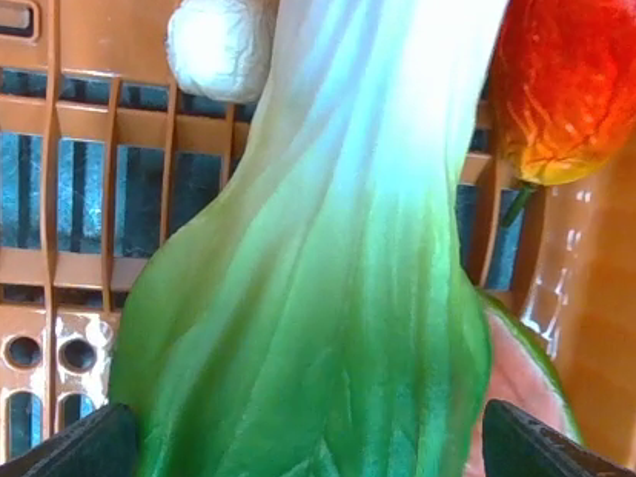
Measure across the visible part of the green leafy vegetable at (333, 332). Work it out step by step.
Physical size ≈ 8.0 cm
Opposite edges: (124, 318), (487, 343)
Apparent size = √((487 − 124)² + (343 − 318)²) = 364 px
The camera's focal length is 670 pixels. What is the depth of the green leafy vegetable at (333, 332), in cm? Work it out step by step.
Depth = focal length × physical size / apparent size = 670 × 8.0 / 364 = 14.7 cm
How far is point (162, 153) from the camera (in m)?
0.188
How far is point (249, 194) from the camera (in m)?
0.134
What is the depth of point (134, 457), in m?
0.144
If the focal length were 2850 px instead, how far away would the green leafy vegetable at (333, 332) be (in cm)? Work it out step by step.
Depth = focal length × physical size / apparent size = 2850 × 8.0 / 364 = 62.6 cm
